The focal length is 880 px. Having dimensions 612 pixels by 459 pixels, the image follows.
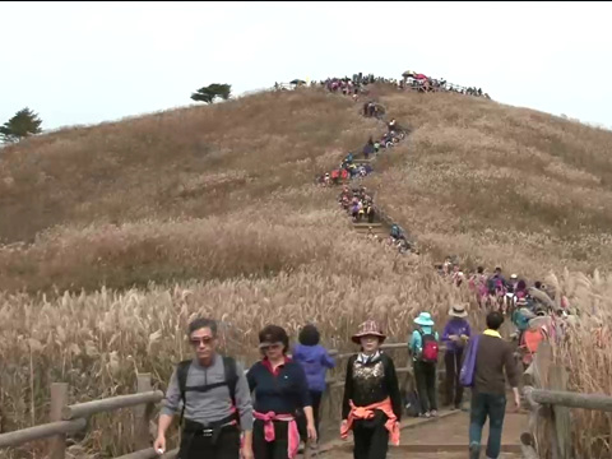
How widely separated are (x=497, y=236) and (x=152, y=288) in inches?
1039

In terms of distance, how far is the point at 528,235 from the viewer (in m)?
39.5

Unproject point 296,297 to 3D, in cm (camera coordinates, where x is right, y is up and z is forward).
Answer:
(-15, -105, 1362)

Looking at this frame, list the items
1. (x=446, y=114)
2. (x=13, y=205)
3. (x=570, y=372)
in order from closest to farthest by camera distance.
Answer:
(x=570, y=372)
(x=13, y=205)
(x=446, y=114)

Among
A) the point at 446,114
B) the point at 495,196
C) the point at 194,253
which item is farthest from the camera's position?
the point at 446,114

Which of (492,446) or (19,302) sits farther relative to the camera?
(19,302)

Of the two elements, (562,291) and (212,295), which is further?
(212,295)

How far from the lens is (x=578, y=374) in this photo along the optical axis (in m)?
7.03

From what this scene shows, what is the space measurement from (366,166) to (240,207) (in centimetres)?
870

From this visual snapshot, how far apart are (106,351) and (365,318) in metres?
5.14

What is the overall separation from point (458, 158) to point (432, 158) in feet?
5.80

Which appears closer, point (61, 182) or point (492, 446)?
point (492, 446)

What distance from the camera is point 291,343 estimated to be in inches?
450

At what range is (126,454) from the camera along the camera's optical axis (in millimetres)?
7302

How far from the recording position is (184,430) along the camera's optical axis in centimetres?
588

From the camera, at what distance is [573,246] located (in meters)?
38.6

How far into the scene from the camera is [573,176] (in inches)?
2101

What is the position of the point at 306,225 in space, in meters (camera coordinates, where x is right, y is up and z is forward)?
(0.03, 0.17, 33.10)

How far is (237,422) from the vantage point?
5.93m

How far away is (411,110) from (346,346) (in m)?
58.2

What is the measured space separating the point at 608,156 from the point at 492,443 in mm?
58055

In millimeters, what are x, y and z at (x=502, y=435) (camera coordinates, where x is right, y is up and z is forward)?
(2414, -2524, 10704)

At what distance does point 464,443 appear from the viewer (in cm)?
1022
